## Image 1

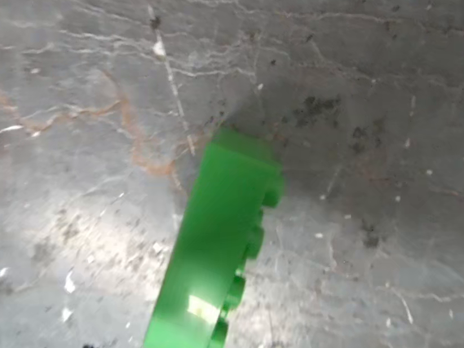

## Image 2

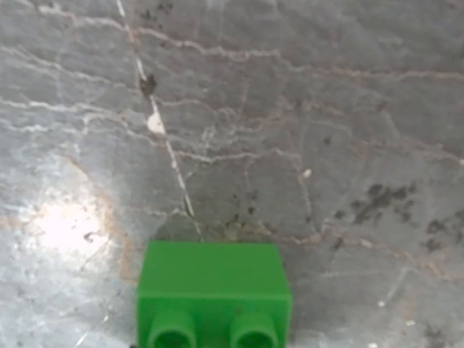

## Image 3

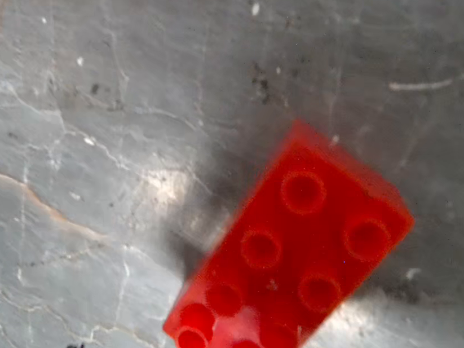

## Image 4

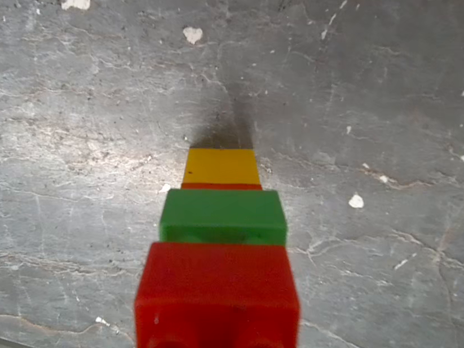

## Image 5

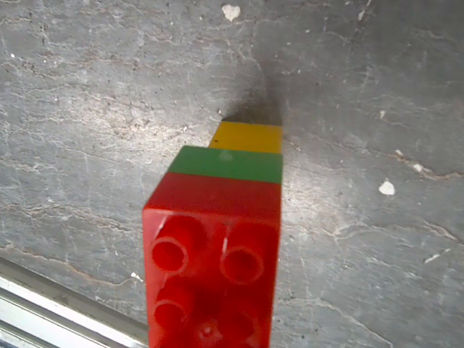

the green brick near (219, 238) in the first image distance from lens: 4.2 inches
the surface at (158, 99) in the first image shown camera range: 5.1 inches
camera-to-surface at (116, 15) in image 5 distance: 7.2 inches
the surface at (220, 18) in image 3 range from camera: 3.7 inches
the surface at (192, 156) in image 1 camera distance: 5.3 inches
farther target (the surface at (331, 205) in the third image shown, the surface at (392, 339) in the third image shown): The surface at (392, 339) in the third image shown
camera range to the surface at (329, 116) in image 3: 3.8 inches
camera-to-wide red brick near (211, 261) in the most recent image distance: 3.4 inches
